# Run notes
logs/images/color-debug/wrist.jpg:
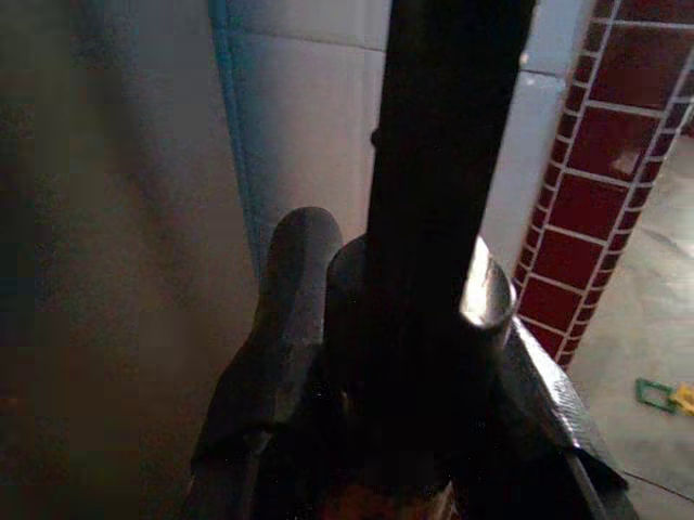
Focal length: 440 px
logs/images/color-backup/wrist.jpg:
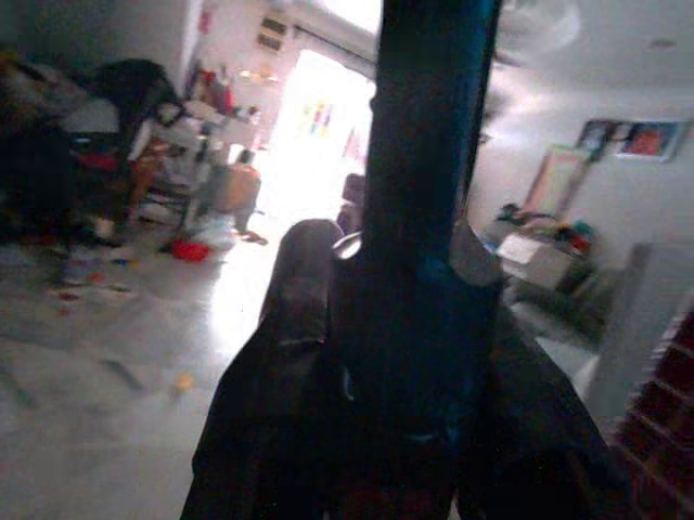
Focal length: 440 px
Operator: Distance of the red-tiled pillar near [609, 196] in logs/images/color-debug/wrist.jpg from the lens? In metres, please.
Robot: About 0.314 m
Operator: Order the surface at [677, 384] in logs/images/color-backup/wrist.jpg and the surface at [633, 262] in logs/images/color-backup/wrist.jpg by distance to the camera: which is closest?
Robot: The surface at [677, 384] in logs/images/color-backup/wrist.jpg
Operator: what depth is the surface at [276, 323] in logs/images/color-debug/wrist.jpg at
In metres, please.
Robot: About 0.067 m
